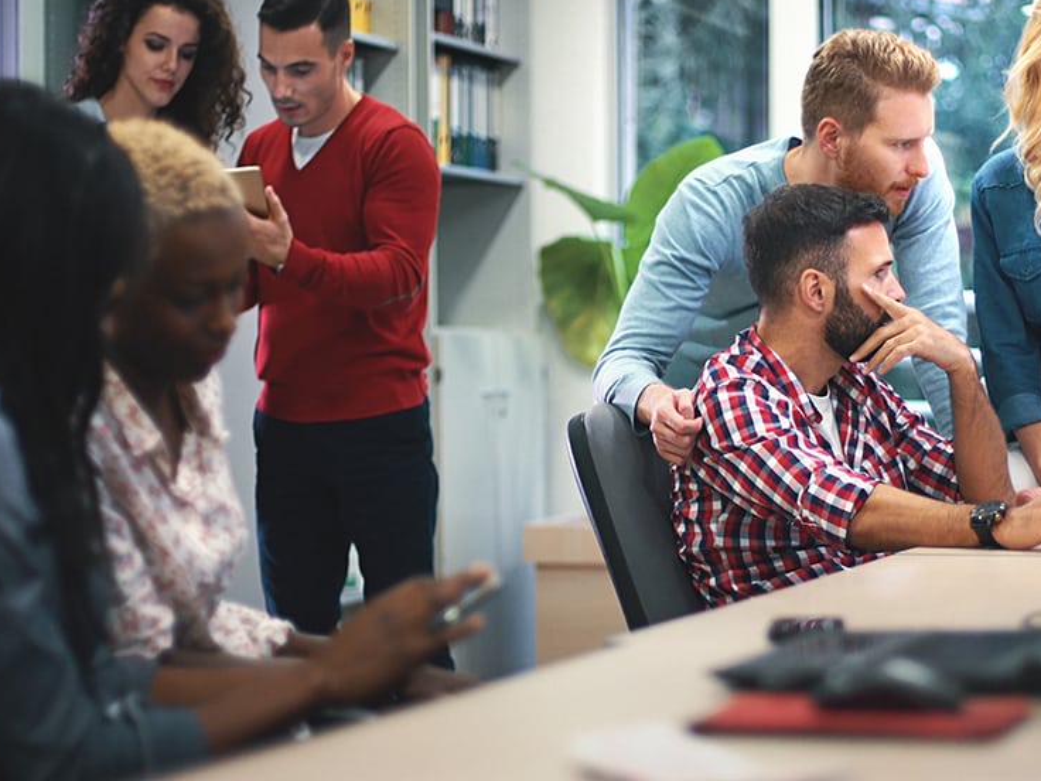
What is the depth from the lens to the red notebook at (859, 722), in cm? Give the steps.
Edge pixels: (701, 716), (1025, 720)
Actual span across the view: about 20.2 cm
Span in pixels = sqrt((1025 - 701)^2 + (720 - 716)^2) = 324 px
Focal length: about 1750 px
Distance from the camera = focal length * actual span / span in pixels = 1750 * 20.2 / 324 = 109.1 cm
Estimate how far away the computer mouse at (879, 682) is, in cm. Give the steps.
Edge pixels: (812, 690), (965, 693)
Actual span across the view: about 9.8 cm
Span in pixels = sqrt((965 - 812)^2 + (693 - 690)^2) = 153 px
Distance from the camera = focal length * actual span / span in pixels = 1750 * 9.8 / 153 = 112.1 cm
